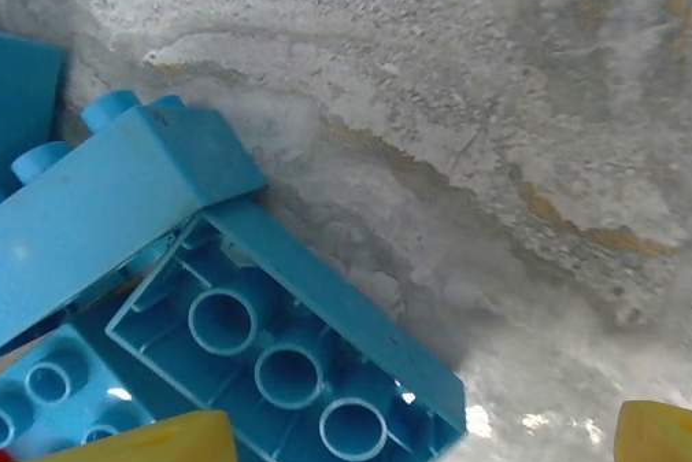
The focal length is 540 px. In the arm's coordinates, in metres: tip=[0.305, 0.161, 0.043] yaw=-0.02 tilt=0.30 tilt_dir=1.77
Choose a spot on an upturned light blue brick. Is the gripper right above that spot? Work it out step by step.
Upturned light blue brick: pixel (287, 372)
Spot straight below the gripper: (428, 400)
Offset right in the image ≈ -0.028 m
Offset up in the image ≈ 0.005 m
Image right, in the arm's axes = (cos(yaw), sin(yaw)) = (cos(-0.02), sin(-0.02)) = (1.000, -0.020)
Image up, in the arm's axes = (-sin(yaw), cos(yaw)) = (0.020, 1.000)
Move = offset right · image right + offset up · image up = -0.028 · (1.000, -0.020) + 0.005 · (0.020, 1.000) = (-0.028, 0.006) m
Goal = tip + move = (0.305, 0.161) + (-0.028, 0.006) = (0.277, 0.167) m
Length of the move = √((-0.028)² + 0.006²) = 0.029 m
Lined up (within 0.02 m)? 0.029 ≥ 0.02, so no
